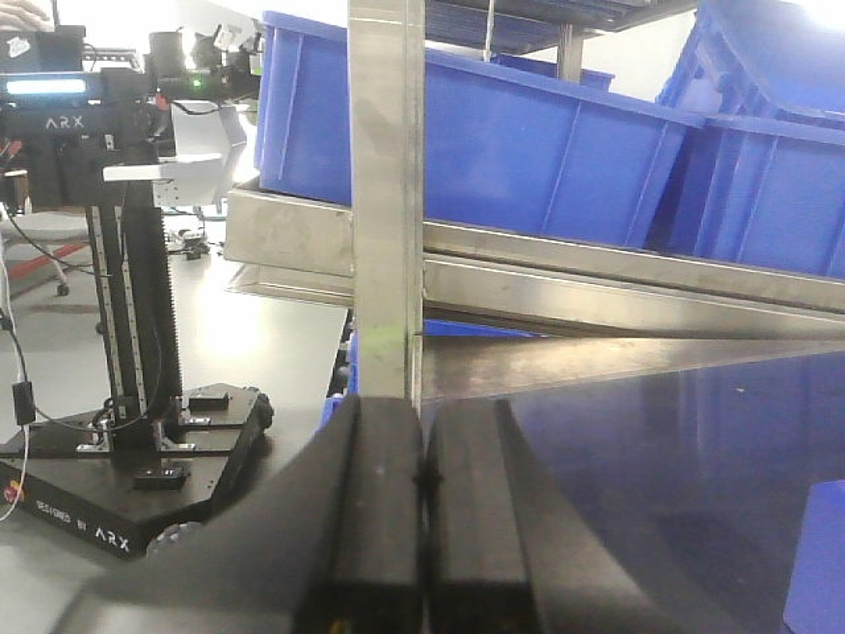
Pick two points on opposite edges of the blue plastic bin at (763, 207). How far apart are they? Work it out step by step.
Actual span ≈ 14.6 cm
Endpoints: (755, 265), (777, 120)
Apparent span = √((777 − 755)² + (265 − 120)²) = 147 px
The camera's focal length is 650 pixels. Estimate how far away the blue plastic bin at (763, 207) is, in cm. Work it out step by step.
Depth = focal length × actual span / apparent span = 650 × 14.6 / 147 = 64.6 cm
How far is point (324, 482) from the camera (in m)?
0.085
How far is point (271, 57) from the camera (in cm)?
61.2
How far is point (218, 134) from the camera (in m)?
1.206
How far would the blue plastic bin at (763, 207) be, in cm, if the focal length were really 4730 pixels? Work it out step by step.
Depth = focal length × actual span / apparent span = 4730 × 14.6 / 147 = 469.8 cm
